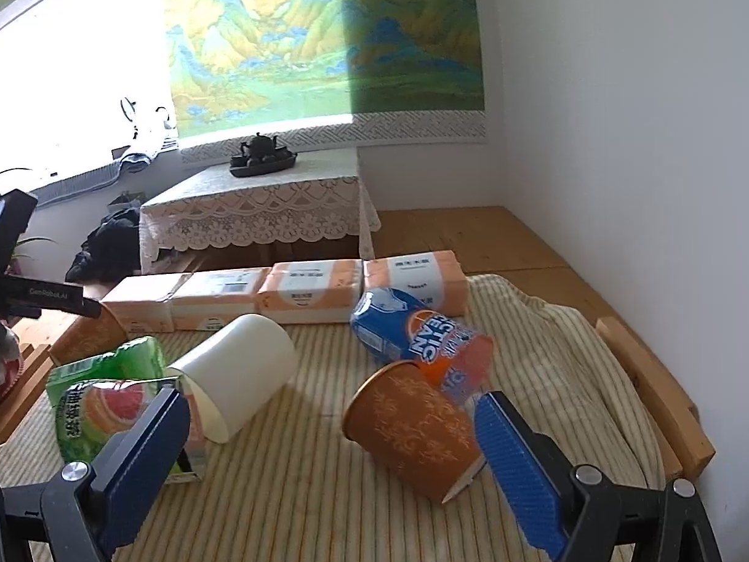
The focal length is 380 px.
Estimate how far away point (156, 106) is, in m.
2.148
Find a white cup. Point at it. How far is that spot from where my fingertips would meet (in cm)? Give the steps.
Where the fingertips would meet: at (333, 391), depth ~ 12.9 cm
White cup: at (244, 362), depth ~ 28.3 cm
Forward = object depth - fingertip depth = 28.3 - 12.9 = 15.4 cm
Right of the fingertips ~ -6.7 cm
Down from the fingertips ~ 2.2 cm
Distance = sqrt(forward**2 + right**2 + down**2) = sqrt(15.4**2 + (-6.7)**2 + 2.2**2) = 16.9 cm
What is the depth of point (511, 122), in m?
1.449
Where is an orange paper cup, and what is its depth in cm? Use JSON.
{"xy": [398, 418], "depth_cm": 21.9}
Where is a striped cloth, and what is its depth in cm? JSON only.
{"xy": [299, 551], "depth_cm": 19.4}
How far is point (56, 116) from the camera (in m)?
2.095
